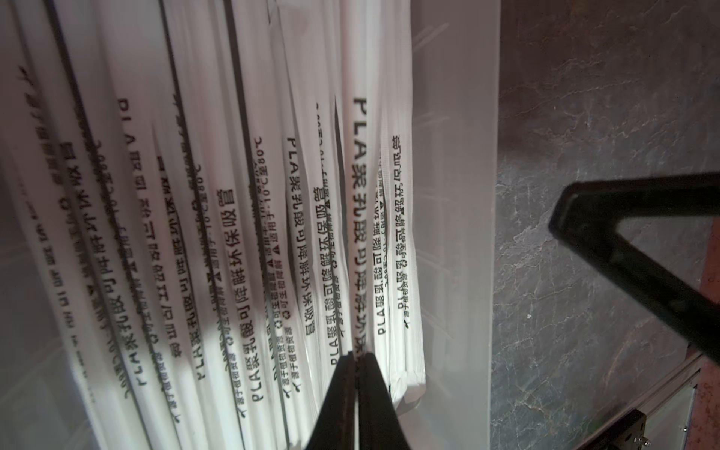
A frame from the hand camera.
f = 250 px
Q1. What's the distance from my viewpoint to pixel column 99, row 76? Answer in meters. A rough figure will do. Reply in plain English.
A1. Looking through the camera, pixel column 99, row 76 is about 0.09 meters away.

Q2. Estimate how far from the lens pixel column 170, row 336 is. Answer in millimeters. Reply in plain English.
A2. The distance between the lens and pixel column 170, row 336 is 105 millimeters.

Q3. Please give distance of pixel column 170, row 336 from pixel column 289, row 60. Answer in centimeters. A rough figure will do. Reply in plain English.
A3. Going straight from pixel column 170, row 336 to pixel column 289, row 60 covers 12 centimeters.

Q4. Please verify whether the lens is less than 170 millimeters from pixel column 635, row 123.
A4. No.

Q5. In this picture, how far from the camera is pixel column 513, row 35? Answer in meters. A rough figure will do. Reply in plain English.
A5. The depth of pixel column 513, row 35 is 0.17 meters.

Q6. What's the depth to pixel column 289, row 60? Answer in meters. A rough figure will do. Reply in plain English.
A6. The z-distance from the camera to pixel column 289, row 60 is 0.11 meters.

